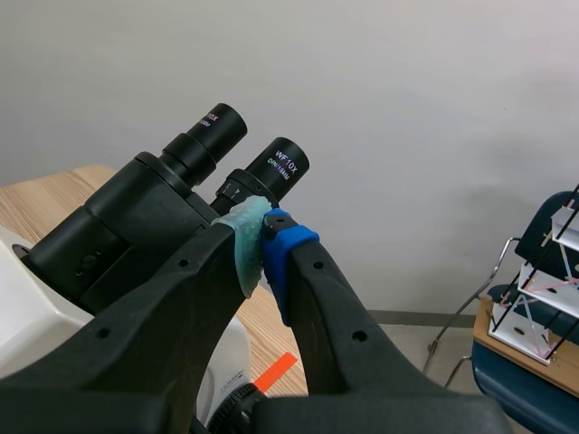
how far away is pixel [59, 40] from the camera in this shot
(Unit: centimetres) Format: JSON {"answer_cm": 92.4}
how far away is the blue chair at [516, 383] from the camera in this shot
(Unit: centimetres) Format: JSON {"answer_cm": 86.7}
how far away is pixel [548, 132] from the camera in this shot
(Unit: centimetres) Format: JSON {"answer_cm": 103.1}
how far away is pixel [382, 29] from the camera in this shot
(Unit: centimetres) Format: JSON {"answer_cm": 89.3}
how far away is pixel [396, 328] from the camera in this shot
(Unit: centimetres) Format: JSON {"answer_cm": 156.2}
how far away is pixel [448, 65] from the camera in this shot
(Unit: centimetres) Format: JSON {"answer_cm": 93.6}
